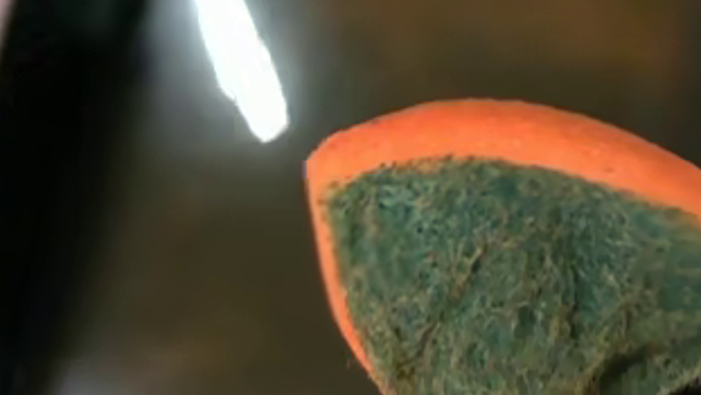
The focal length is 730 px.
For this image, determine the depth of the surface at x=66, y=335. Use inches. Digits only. 8.4
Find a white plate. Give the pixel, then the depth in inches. not visible
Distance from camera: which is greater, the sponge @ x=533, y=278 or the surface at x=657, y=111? surface at x=657, y=111
